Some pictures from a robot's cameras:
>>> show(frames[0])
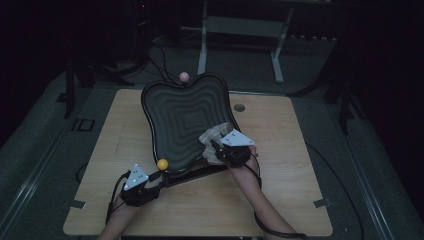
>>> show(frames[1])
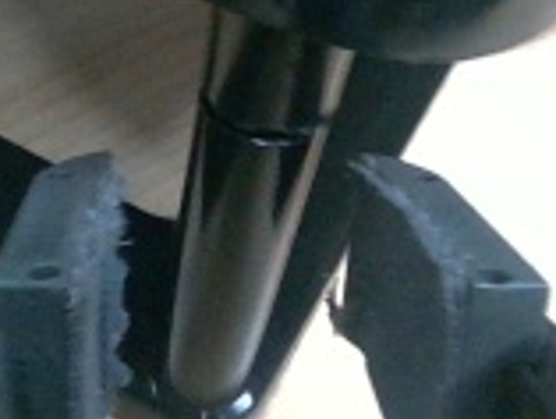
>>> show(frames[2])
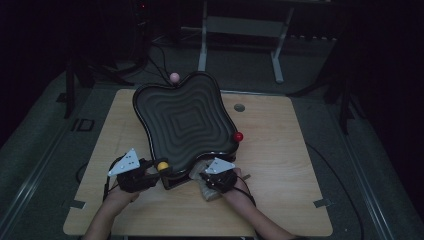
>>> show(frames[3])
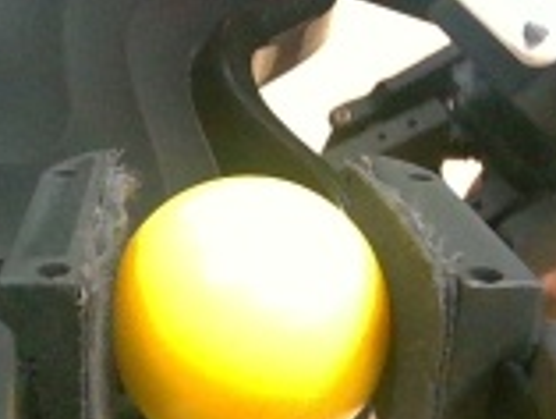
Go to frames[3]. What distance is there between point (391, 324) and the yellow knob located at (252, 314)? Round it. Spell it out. two centimetres
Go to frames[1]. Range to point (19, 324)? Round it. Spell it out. seven centimetres
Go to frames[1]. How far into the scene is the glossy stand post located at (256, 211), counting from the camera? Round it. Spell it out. nine centimetres
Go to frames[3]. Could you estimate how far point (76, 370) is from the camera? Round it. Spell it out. seven centimetres
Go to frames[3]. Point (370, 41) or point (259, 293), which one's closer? point (259, 293)
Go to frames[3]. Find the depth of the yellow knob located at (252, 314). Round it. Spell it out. eight centimetres
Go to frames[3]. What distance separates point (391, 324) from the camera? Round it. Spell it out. nine centimetres
